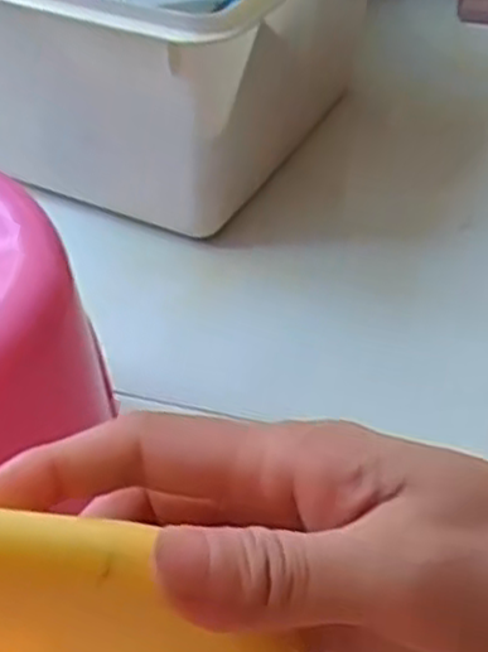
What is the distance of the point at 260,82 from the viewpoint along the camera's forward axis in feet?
2.334

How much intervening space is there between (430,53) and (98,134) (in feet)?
1.510

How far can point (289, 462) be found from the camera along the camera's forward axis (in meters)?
0.199

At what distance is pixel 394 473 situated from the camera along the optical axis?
192mm

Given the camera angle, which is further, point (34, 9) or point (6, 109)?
point (6, 109)

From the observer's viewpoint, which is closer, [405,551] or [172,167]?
[405,551]

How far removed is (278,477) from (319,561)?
25 millimetres

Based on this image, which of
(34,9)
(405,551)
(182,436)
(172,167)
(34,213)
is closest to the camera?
(405,551)

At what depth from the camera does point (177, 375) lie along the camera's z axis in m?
0.841

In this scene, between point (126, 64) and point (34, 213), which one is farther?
point (126, 64)

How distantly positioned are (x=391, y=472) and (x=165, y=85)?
486 millimetres

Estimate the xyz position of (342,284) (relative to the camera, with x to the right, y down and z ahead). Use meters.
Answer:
(0.091, -0.038, 0.851)

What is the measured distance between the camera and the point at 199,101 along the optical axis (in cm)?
64.3

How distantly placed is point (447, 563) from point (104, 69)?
0.539 metres

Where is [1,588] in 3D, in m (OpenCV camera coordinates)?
(-0.051, 0.055, 0.186)

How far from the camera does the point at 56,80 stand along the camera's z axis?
2.208 feet

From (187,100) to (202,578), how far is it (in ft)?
1.652

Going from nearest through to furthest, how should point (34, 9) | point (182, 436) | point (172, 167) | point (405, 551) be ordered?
point (405, 551) → point (182, 436) → point (34, 9) → point (172, 167)

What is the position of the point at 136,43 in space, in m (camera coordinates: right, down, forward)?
(-0.072, -0.188, 0.605)

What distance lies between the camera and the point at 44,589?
0.616 feet

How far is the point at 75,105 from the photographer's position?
26.98 inches

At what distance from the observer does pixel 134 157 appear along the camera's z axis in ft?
2.323

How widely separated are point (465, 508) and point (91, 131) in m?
0.574
